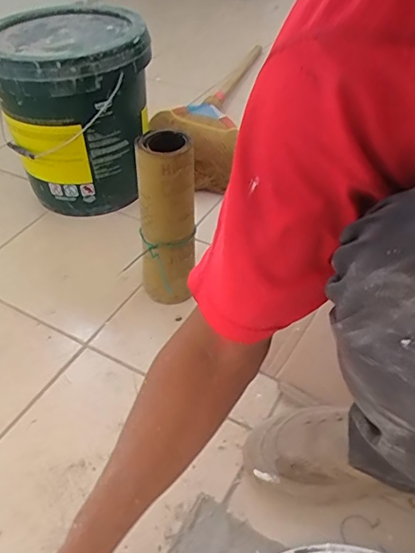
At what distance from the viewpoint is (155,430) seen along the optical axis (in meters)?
0.419

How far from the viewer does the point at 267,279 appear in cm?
34.8

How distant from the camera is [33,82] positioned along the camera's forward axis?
756mm

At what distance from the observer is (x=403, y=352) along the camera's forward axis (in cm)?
20.5

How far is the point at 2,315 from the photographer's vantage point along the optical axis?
79.8 cm

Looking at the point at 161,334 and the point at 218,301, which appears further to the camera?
the point at 161,334

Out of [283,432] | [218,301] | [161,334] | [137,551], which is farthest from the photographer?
[161,334]

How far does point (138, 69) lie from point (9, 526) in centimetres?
72.1

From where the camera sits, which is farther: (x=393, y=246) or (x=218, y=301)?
(x=218, y=301)

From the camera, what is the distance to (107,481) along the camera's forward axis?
422 millimetres

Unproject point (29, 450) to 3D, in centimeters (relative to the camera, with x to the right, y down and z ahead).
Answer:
(-23.4, 22.9, 62.5)

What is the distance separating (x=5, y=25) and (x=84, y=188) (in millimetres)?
335

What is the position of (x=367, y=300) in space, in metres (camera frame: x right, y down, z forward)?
(0.070, 0.010, 0.213)

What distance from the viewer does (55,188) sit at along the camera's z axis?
3.078 ft

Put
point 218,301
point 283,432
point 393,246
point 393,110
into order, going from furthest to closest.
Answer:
point 283,432
point 218,301
point 393,110
point 393,246

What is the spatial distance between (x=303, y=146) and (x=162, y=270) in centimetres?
49.4

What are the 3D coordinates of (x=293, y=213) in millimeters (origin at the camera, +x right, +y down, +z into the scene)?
(57, -42, 316)

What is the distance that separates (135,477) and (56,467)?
24.3cm

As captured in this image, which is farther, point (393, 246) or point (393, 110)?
point (393, 110)

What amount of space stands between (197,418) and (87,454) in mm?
271

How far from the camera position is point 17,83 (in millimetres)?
761

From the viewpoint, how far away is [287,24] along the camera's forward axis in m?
0.270

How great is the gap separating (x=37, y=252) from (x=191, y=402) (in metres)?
0.610
